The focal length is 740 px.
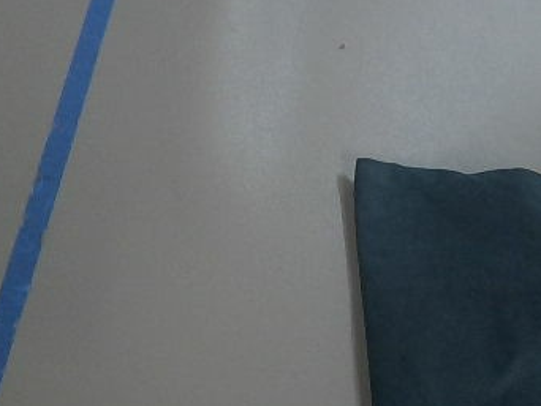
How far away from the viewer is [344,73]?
1.304ft

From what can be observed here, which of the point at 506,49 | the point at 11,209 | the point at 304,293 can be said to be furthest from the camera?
the point at 506,49

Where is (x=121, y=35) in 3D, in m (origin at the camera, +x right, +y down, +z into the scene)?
(-0.069, -0.078, 0.364)

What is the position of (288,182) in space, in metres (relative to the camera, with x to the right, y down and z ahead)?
(0.009, -0.010, 0.361)

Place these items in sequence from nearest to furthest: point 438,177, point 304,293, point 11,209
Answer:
point 11,209 < point 304,293 < point 438,177

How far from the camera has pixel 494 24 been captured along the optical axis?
17.61 inches

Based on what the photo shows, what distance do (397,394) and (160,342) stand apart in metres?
0.108

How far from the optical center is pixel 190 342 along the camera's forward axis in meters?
0.315

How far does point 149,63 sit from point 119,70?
0.048 feet

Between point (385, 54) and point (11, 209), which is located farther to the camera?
point (385, 54)

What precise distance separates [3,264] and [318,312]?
134 millimetres

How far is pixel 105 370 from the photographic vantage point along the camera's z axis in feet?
0.986

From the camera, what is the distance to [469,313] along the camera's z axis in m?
0.357

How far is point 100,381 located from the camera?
11.74 inches

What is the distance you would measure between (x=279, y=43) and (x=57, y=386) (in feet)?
0.664

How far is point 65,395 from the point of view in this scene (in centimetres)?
29.2

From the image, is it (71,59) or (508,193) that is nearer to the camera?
(71,59)

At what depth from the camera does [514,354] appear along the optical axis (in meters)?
0.358

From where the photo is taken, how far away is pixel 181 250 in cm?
33.0

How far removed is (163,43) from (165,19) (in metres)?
0.014

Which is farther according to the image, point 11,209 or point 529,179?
point 529,179

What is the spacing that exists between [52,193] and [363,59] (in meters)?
0.179

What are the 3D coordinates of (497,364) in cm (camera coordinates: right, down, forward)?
(11.3, 8.0, 35.2)
